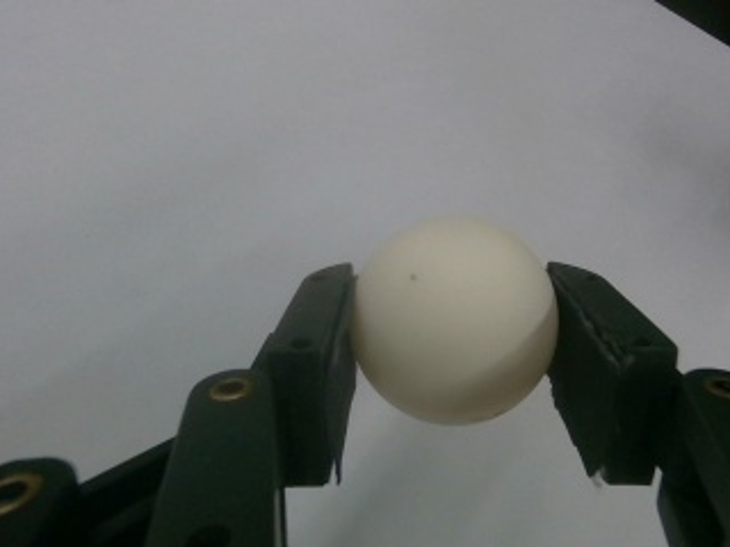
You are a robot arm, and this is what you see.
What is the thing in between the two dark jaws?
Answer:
A whitish ball
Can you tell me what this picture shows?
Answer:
A dark two-jawed gripper is holding a smooth off-white ball in front of a plain pale grey surface.
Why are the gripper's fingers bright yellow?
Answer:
They aren't yellow; they're dark, nearly black.
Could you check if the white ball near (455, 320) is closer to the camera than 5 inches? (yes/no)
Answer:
yes
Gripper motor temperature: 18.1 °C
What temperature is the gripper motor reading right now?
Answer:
The gripper motor reads 18.1 °C.
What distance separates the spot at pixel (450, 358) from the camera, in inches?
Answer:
2.9 inches
